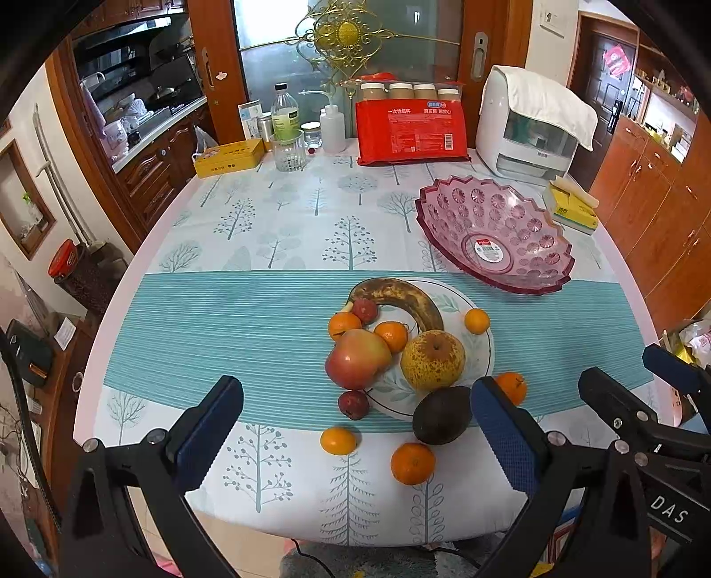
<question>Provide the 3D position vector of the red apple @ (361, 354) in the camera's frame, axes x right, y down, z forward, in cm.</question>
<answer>(0.8, 5.2, 26.6)</answer>
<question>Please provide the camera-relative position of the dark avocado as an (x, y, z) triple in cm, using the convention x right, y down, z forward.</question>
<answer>(8.7, 11.2, 23.9)</answer>
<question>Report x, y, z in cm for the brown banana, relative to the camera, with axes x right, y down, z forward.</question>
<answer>(6.1, -1.0, 35.0)</answer>
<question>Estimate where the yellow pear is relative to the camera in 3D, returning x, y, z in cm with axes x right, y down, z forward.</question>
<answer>(8.1, 6.0, 26.6)</answer>
